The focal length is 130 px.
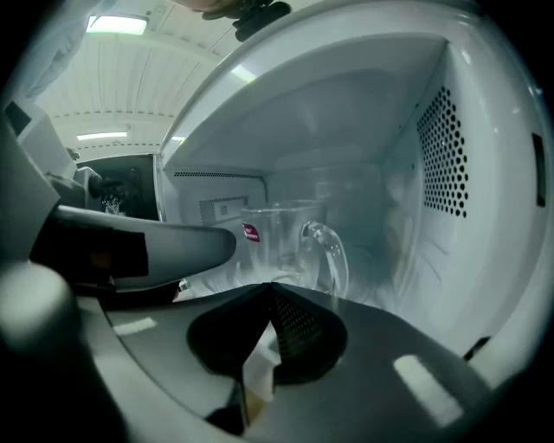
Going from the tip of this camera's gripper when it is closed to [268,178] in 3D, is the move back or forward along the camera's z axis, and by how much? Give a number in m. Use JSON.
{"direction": "forward", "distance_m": 0.237}

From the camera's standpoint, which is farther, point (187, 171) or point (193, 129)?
point (187, 171)

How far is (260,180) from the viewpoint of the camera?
33.5 centimetres

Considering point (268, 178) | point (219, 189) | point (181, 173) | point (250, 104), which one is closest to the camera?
point (250, 104)

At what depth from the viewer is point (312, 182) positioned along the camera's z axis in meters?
0.292

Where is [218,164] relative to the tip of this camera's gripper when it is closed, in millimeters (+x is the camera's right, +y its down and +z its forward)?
(-88, -144, 95)

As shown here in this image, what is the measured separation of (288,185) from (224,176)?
0.158 metres

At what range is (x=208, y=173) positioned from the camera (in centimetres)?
21.7

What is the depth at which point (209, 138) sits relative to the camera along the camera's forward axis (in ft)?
0.324

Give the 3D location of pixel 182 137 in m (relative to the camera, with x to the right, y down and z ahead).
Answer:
(-0.083, -0.074, 0.092)

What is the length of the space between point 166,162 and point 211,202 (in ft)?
0.424

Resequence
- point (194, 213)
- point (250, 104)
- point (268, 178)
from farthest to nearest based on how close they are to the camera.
point (268, 178), point (194, 213), point (250, 104)

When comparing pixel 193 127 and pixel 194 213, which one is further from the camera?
pixel 194 213

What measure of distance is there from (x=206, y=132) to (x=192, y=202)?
0.162 m

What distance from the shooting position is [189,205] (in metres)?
0.207

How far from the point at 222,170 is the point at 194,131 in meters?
0.167

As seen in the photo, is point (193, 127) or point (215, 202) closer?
point (193, 127)

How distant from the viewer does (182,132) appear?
0.090 m

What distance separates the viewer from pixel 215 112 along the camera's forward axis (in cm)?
6.4

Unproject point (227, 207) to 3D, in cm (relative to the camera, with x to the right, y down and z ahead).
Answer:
(-11.0, -2.6, 29.0)

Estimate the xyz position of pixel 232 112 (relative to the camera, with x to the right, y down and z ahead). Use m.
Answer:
(-0.028, -0.070, 0.070)

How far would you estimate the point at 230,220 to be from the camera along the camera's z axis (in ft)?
0.982

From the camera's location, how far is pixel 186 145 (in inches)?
3.97

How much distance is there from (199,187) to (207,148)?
4.56 inches

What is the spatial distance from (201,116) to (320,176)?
261 millimetres

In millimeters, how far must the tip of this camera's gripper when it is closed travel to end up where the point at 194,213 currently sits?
194
